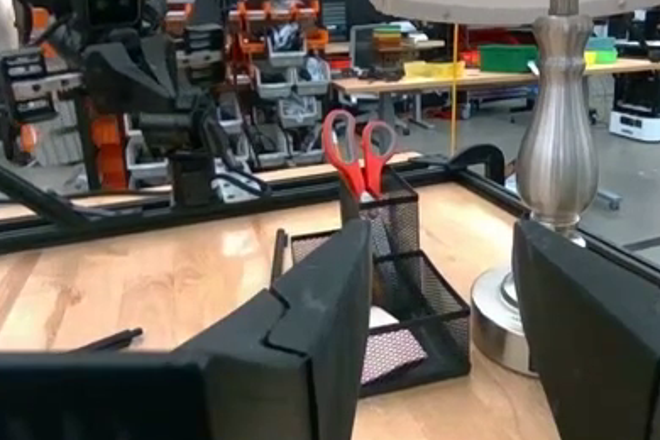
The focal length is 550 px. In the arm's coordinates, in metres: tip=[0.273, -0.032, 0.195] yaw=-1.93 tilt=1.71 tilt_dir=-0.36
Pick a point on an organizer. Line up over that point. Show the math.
Organizer: pixel (390, 285)
Where the gripper would land: below the picture
Error right in the picture: about -0.019 m
Error up in the picture: about 0.333 m
Picture right, in the arm's axes = (cos(yaw), sin(yaw)) = (cos(-1.93), sin(-1.93)) = (-0.352, -0.936)
Picture up, in the arm's axes = (-sin(yaw), cos(yaw)) = (0.936, -0.352)
Move = error right * picture right + error up * picture up = -0.019 * (-0.352, -0.936) + 0.333 * (0.936, -0.352) = (0.318, -0.099) m
Target = tip + move = (0.273, -0.032) + (0.318, -0.099) = (0.591, -0.131) m
Length of the move = sqrt(0.318^2 + (-0.099)^2) = 0.333 m
Lined up to begin with (within 0.02 m)? 0.333 >= 0.02, so no
